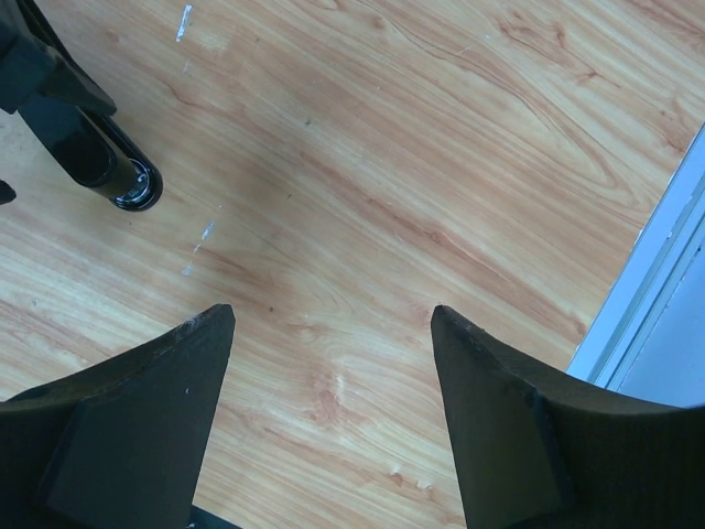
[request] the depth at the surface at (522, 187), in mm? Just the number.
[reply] 327
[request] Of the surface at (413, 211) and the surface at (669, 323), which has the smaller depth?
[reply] surface at (413, 211)
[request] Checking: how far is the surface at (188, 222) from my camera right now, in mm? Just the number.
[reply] 299
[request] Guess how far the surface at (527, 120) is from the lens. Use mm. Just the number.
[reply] 325
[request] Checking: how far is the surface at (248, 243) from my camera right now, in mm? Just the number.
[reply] 304
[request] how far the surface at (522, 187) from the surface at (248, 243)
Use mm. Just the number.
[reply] 210
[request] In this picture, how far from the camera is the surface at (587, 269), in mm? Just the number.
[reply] 336
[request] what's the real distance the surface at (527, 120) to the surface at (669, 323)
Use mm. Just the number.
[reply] 222
